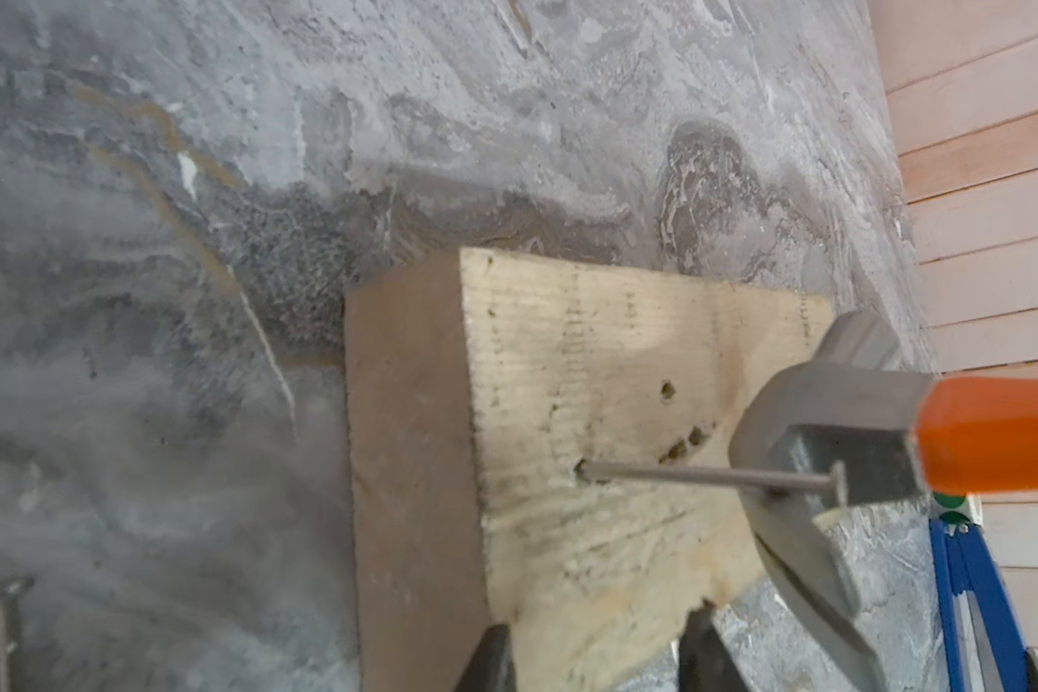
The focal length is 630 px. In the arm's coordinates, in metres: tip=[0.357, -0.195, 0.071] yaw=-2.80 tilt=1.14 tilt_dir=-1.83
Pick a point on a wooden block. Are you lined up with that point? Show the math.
Wooden block: at (524, 364)
Where the gripper would land if lowered straight down: (528, 633)
Error right in the image ≈ -0.005 m
Error up in the image ≈ 0.042 m
Image right, in the arm's axes = (cos(yaw), sin(yaw)) = (cos(-2.80), sin(-2.80)) = (-0.942, -0.335)
Image up, in the arm's axes = (-sin(yaw), cos(yaw)) = (0.335, -0.942)
Move = error right * image right + error up * image up = -0.005 * (-0.942, -0.335) + 0.042 * (0.335, -0.942) = (0.019, -0.038) m
Target = tip + move = (0.357, -0.195) + (0.019, -0.038) = (0.376, -0.233) m
Length of the move = sqrt(0.019^2 + (-0.038)^2) = 0.042 m
Lined up (within 0.02 m)? 0.042 >= 0.02, so no
